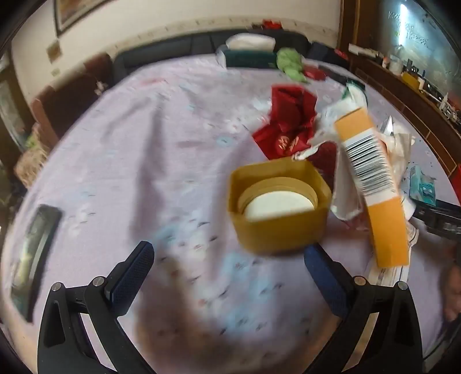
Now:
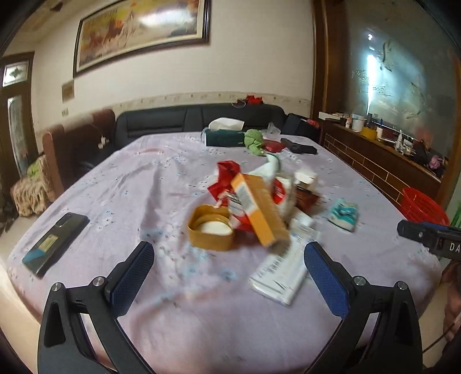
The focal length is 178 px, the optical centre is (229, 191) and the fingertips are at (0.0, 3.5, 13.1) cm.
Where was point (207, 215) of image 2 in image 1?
[258, 183]
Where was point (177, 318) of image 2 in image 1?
out of view
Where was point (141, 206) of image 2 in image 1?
[132, 176]
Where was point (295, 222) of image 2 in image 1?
[404, 205]
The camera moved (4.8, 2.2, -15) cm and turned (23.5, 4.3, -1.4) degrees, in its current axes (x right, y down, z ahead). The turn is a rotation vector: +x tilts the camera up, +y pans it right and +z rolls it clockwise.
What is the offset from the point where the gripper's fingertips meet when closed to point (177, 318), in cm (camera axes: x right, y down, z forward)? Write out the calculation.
Match in image 1: out of view, so can't triangulate
Estimated depth ≈ 14.4 cm
Right of the camera ≈ -5.5 cm
Down from the camera ≈ 13.2 cm
From the fingertips = (right, down, depth) - fingertips = (-5.5, 13.2, 14.4) - (0.0, 3.5, 13.1) = (-5.5, 9.7, 1.3) cm
Is that point where the fingertips would close? no
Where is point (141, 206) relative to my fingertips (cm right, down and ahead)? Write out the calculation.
Match in image 1: (132, 176)
Lens distortion: noticeable, but triangulation still works here
Without the rotation = (132, 176) rotated by (-23.5, -4.3, 1.4) degrees = (108, 249)
Disparity in y = 249 - 206 = 43 px
Pixels from centre = 249 - 191 = 58 px
Depth = (focal length * move down - pixels from centre * move ahead) / disparity = (178 * 2.2 - 58 * (-15)) / 43 = (391.6 - (-870)) / 43 = 1261.6 / 43 = 29.3 cm
Right of the camera ≈ -15.9 cm
Down from the camera ≈ 2.7 cm
From the fingertips = (right, down, depth) - fingertips = (-15.9, 2.7, 29.3) - (0.0, 3.5, 13.1) = (-15.9, -0.8, 16.2) cm
Is that point where the fingertips would close? no
